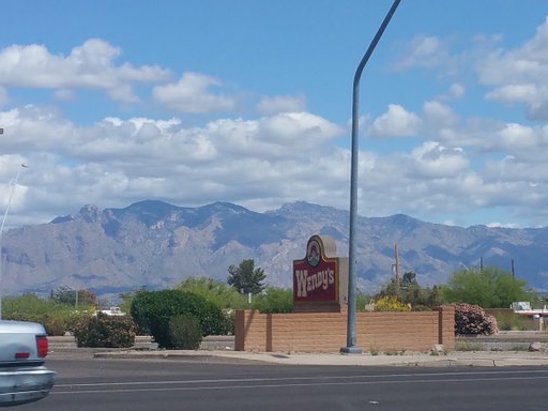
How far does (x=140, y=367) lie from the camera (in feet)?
88.2

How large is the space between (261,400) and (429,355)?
43.1ft

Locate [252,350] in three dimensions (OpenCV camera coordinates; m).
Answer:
(-0.62, 4.09, 31.70)

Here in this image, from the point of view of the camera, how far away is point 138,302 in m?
32.7

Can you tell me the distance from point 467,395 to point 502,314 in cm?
4147

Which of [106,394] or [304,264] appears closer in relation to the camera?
[106,394]

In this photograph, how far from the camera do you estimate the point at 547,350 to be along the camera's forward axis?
35.2m

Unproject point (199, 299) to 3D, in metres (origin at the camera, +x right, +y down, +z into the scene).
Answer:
(-2.28, 2.87, 34.47)

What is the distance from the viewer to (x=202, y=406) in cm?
1772

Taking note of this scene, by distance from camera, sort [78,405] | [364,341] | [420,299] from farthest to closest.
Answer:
[420,299] > [364,341] > [78,405]

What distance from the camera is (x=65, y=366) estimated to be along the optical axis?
2664 centimetres

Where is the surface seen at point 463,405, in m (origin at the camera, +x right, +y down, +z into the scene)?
(3.08, 3.24, 18.29)

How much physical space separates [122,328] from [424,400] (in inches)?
650

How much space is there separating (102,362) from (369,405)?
11.7 meters

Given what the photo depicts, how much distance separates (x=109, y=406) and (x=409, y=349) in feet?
59.8

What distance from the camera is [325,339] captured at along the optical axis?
108ft

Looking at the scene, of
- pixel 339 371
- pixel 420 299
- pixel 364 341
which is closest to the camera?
pixel 339 371

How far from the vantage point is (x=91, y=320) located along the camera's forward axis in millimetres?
34409

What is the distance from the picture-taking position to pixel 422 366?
28.3 meters

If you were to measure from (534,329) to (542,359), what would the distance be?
29.2m

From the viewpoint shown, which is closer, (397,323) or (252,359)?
(252,359)

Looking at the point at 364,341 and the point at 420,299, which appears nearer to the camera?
the point at 364,341

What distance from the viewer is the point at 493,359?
1183 inches
